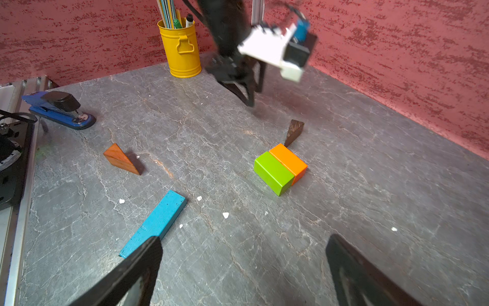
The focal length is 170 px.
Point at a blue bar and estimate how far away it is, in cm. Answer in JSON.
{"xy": [155, 224], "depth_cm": 22.6}
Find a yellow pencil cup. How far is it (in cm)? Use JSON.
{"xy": [182, 50], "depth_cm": 44.4}
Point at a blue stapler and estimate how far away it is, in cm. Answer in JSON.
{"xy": [57, 109], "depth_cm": 34.3}
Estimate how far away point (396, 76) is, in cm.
41.9
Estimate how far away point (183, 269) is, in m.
0.208
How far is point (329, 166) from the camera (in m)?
0.312
